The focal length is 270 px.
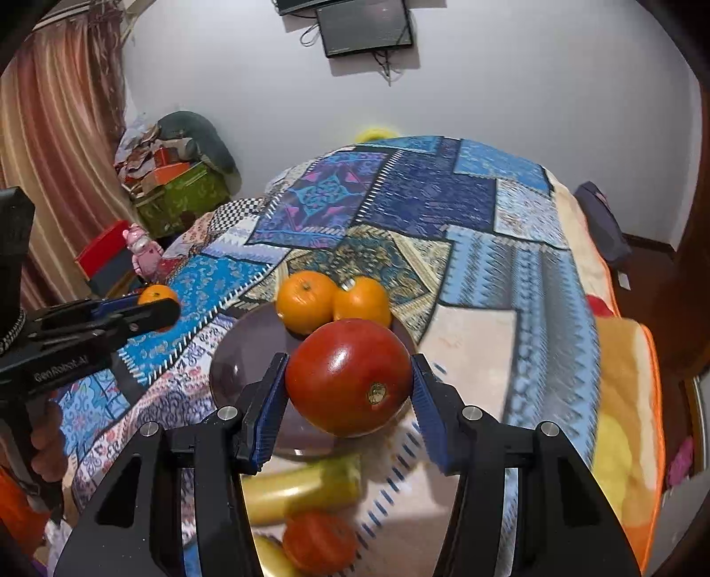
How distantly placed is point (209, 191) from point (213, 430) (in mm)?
1685

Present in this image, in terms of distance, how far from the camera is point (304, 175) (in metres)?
0.571

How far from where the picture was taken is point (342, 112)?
113.3 cm

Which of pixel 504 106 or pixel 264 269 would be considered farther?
pixel 504 106

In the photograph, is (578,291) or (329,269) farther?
(329,269)

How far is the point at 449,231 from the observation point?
1.184ft

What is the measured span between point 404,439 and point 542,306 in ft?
0.640

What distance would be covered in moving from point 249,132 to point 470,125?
1.178m

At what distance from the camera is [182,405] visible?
22.9 centimetres

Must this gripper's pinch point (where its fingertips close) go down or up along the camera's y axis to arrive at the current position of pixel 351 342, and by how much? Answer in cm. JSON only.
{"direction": "up", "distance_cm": 2.0}

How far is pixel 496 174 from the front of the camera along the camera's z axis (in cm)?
41.1

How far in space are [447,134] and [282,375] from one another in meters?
1.358

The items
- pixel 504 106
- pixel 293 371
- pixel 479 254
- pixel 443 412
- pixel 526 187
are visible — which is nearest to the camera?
pixel 443 412

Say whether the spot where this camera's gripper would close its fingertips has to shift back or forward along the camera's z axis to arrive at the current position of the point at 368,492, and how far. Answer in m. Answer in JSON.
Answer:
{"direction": "forward", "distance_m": 0.033}

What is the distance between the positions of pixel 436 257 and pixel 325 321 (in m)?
0.175

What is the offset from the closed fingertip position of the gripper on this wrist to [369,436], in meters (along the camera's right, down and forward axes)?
(0.017, 0.076, 0.067)

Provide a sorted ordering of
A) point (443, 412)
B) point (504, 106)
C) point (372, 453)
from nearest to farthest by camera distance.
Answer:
point (443, 412) → point (372, 453) → point (504, 106)

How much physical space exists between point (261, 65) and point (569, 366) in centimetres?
162.2

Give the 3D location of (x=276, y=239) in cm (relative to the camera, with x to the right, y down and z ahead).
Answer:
(-12.0, -9.5, 45.5)

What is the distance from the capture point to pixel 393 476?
0.168 m

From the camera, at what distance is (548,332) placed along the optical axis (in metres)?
0.200

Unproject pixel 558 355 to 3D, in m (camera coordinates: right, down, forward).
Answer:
(0.181, 0.052, 0.178)

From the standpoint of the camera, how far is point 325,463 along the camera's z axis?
16.3cm

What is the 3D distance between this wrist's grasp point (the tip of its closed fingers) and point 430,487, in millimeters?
121

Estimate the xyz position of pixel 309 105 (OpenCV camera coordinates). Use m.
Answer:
(-0.185, -0.950, 1.139)

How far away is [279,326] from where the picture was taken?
0.971ft

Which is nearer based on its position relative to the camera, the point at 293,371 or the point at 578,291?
the point at 293,371
